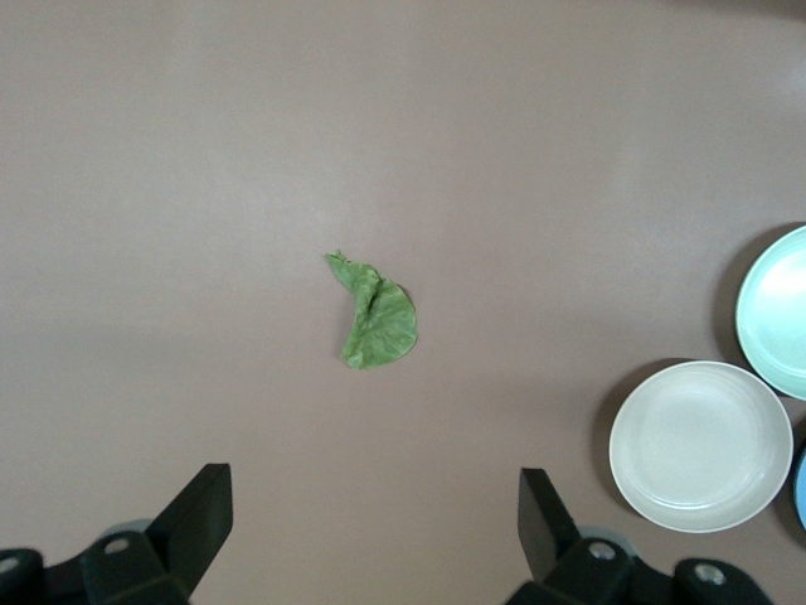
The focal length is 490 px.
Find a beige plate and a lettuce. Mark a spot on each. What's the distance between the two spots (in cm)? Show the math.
Beige plate: at (699, 443), depth ~ 55.7 cm
Lettuce: at (377, 322), depth ~ 56.7 cm
Offset in the image plane ~ 39.6 cm
Depth offset = 56.7 - 55.7 = 1.0 cm
Straight-line distance = sqrt(offset in the image plane**2 + depth offset**2) = sqrt(39.6**2 + 1.0**2) = 39.6 cm
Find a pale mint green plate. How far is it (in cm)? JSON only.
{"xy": [776, 316], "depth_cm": 53.7}
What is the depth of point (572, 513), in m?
0.583
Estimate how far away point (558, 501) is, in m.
0.129
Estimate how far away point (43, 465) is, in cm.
62.1
